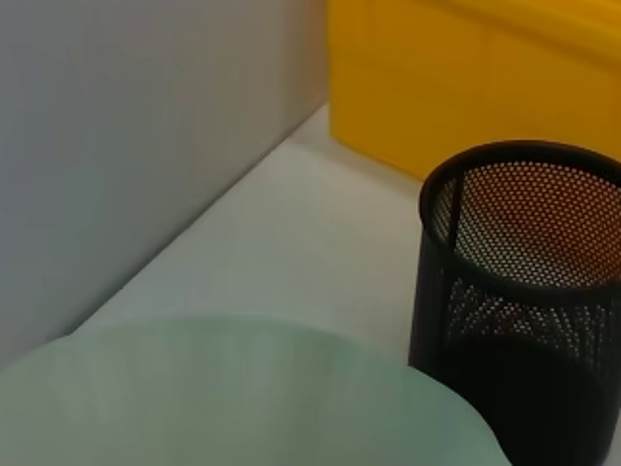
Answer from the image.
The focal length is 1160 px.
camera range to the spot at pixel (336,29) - 55.5 centimeters
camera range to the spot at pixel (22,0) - 39.9 centimeters
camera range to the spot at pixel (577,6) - 60.5 centimeters
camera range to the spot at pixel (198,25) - 50.1 centimeters
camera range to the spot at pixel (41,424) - 39.3 centimeters
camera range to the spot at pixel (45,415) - 39.3 centimeters
